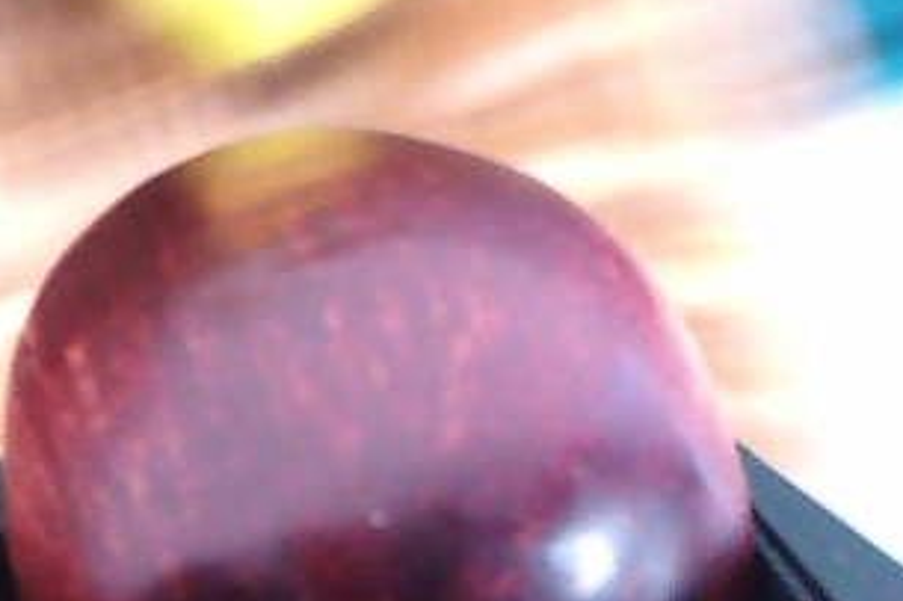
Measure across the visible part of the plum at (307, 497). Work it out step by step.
Real size: about 5.7 cm
Opposite edges: (7, 497), (750, 497)
Apparent size = 750 - 7 = 743 px
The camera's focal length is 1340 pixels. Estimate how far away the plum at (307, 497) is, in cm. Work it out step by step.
Depth = focal length * real size / apparent size = 1340 * 5.7 / 743 = 10.3 cm
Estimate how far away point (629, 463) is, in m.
0.10
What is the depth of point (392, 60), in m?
0.21
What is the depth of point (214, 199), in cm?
11.3
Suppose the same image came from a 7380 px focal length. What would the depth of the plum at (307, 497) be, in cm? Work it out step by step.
Depth = focal length * real size / apparent size = 7380 * 5.7 / 743 = 56.6 cm
